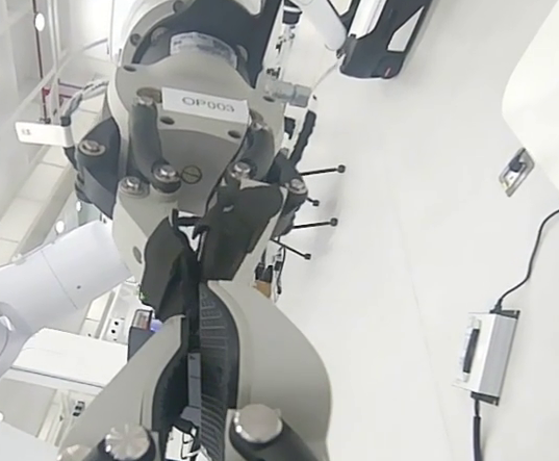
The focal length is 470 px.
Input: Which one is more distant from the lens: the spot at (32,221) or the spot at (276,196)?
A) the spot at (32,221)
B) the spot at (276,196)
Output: A) the spot at (32,221)
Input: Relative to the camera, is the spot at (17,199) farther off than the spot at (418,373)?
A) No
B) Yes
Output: B) Yes
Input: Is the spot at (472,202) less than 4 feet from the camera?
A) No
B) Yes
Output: A) No
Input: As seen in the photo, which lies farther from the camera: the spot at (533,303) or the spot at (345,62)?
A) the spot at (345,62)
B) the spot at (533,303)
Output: A) the spot at (345,62)
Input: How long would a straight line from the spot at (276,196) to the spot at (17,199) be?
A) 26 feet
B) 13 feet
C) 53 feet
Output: A) 26 feet
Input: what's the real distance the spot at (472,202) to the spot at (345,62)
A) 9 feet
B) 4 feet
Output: B) 4 feet
